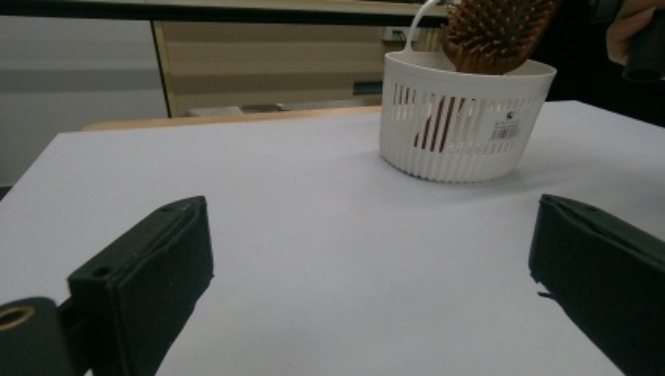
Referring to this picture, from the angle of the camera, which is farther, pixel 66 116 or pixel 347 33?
pixel 347 33

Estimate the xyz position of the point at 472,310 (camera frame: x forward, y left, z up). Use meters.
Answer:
(0.192, -0.079, -0.070)

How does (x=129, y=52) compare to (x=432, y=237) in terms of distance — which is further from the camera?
(x=129, y=52)

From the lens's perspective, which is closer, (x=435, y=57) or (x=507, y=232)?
(x=507, y=232)

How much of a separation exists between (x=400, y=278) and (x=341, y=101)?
1.48 m

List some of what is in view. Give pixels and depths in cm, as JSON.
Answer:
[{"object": "hairbrush", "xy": [493, 32], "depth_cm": 30.2}, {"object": "basket", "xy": [461, 127], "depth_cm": 28.8}]

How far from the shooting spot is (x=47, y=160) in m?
0.32

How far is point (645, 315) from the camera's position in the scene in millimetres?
63

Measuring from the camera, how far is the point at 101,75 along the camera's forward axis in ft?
3.88

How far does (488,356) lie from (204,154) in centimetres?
30.2

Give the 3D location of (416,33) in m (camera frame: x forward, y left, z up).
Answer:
(1.528, -0.375, 0.697)

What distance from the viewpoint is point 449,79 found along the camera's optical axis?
0.27m

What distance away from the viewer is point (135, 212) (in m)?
0.26

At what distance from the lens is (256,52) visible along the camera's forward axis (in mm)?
1366

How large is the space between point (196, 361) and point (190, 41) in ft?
4.43

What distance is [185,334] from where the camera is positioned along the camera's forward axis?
169 millimetres

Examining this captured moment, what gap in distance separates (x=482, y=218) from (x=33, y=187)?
0.37m

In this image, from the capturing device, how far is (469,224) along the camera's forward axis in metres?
0.27
